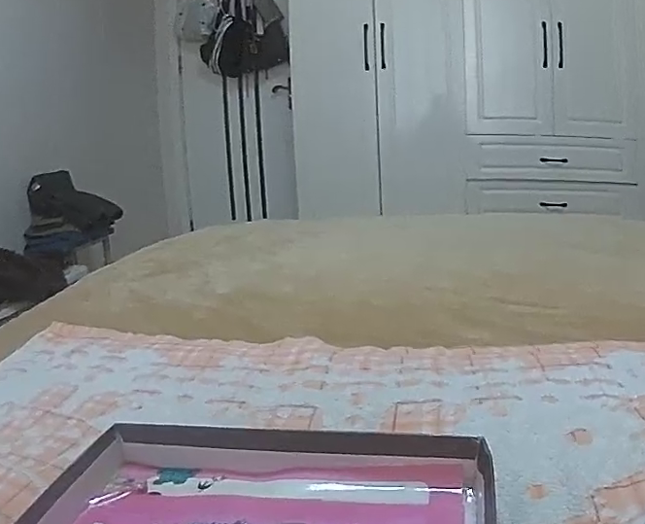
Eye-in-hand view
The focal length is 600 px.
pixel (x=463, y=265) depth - 111 centimeters
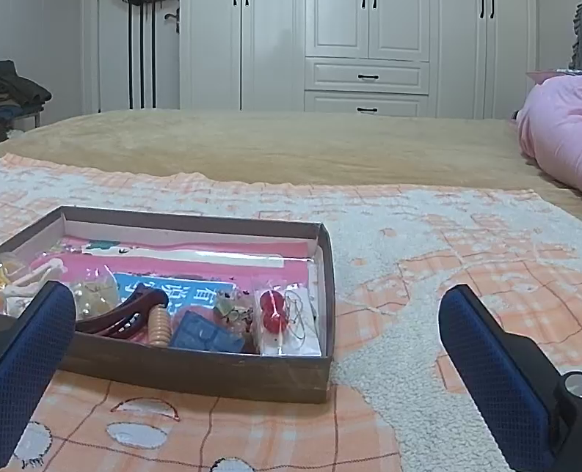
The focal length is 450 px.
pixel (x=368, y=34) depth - 255 centimeters
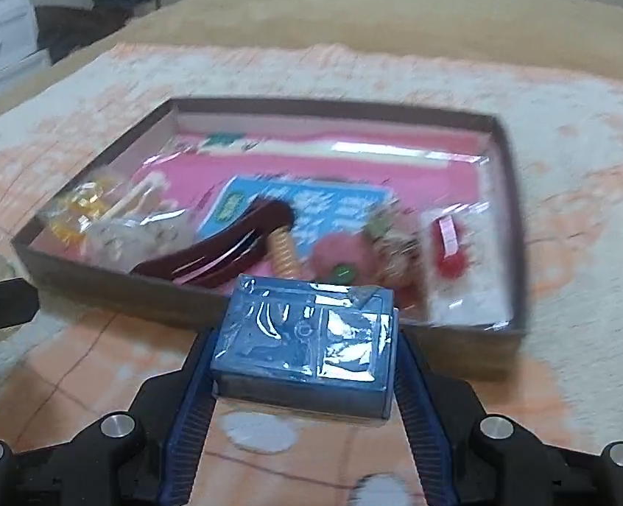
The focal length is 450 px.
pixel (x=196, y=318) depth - 23 centimeters
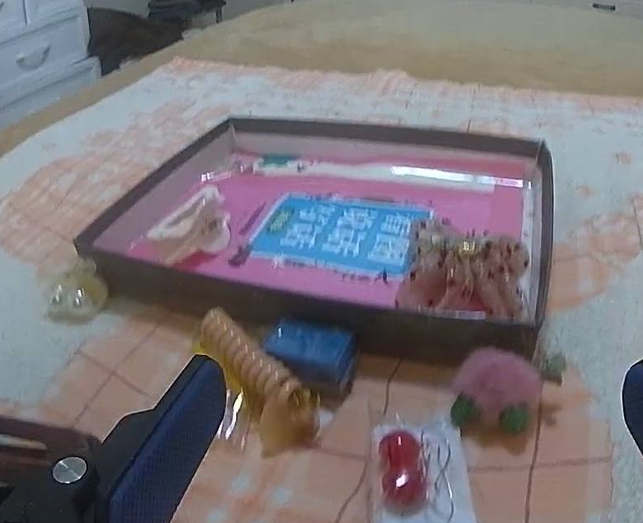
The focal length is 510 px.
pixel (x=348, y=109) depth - 57 centimeters
